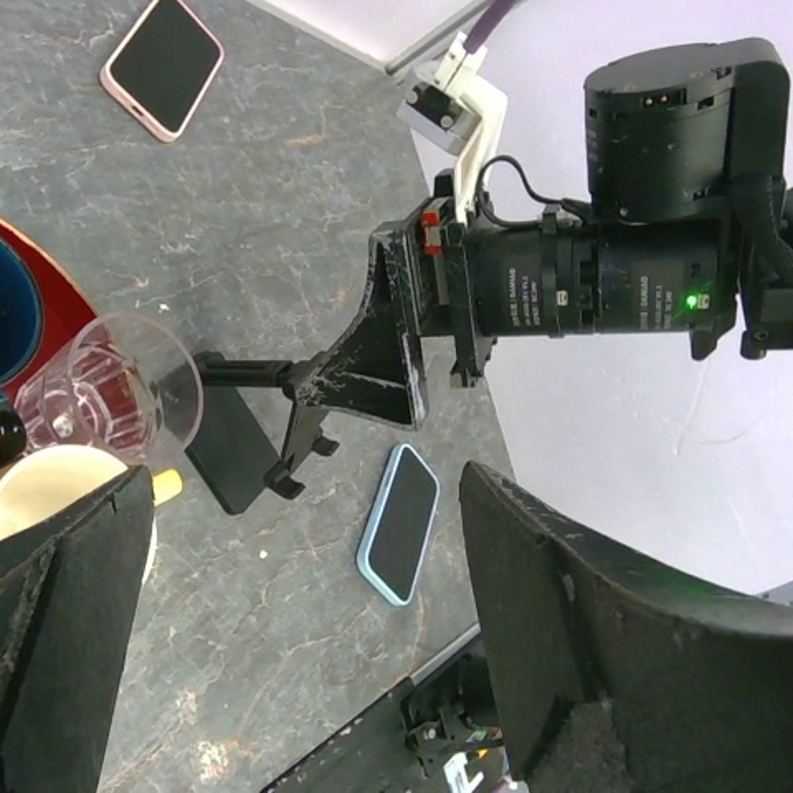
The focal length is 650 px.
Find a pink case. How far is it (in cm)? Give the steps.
Pixel: (164, 63)
Opposite edges: (126, 37), (202, 95)
Apparent span = sqrt((202 - 126)^2 + (95 - 37)^2) = 96 px
Actual span ≈ 7.6 cm
Distance from the camera = focal length * actual span / apparent span = 650 * 7.6 / 96 = 51.5 cm
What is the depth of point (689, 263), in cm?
27.6
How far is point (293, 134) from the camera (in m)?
0.683
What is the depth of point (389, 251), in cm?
28.3
